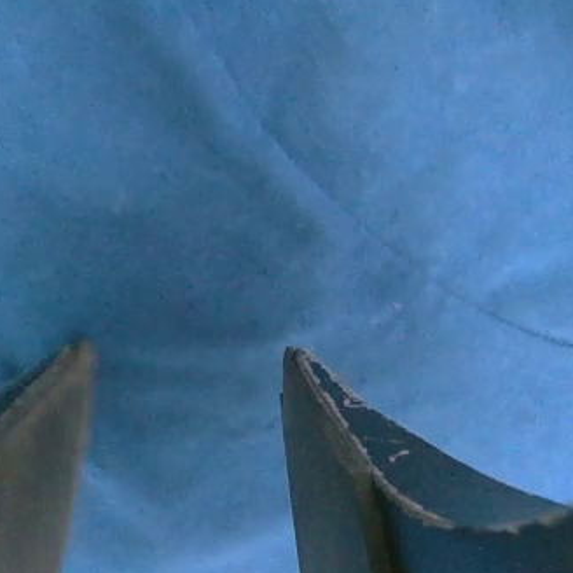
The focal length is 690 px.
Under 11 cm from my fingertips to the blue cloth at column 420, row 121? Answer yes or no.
Yes.
